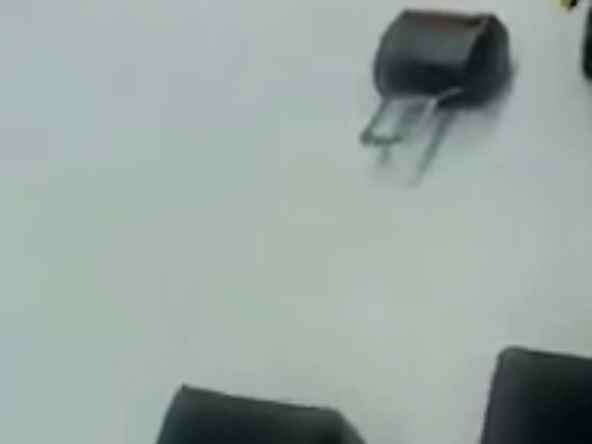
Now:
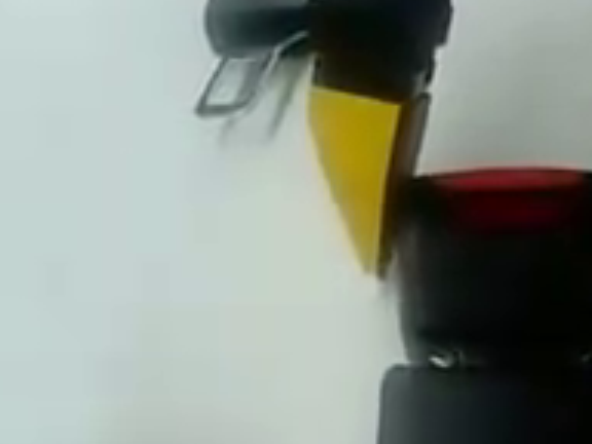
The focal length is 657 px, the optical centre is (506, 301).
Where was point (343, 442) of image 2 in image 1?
[455, 420]
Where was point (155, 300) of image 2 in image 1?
[306, 285]
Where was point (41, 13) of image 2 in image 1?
[206, 22]
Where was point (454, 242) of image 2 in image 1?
moved
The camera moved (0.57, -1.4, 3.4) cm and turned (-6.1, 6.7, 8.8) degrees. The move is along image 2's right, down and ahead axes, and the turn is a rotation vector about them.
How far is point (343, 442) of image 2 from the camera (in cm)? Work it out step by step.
In image 1: (455, 420)
Lens distortion: small
Without the rotation = (455, 420) rotated by (6.1, -6.7, -8.8) degrees = (392, 363)
Disparity in y = 363 - 442 = -79 px
Pixels from centre = 363 - 301 = 62 px
Depth = (focal length * move down - pixels from centre * move ahead) / disparity = (657 * (-1.4) - 62 * 3.4) / (-79) = (-919.8 - 210.8) / (-79) = -1130.6 / (-79) = 14.3 cm
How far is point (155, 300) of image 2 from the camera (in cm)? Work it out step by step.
In image 1: (306, 285)
Lens distortion: too large to triangulate
Estimated depth: about 15.8 cm
